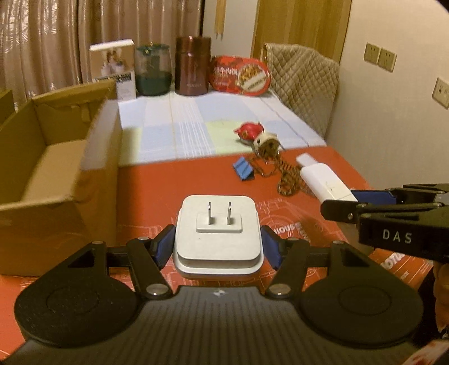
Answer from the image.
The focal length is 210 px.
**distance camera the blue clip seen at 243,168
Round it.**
about 36 centimeters

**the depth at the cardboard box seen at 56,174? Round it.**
about 31 centimeters

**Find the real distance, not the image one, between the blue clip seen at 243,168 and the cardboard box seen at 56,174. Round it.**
about 36 centimeters

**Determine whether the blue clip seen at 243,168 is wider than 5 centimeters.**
no

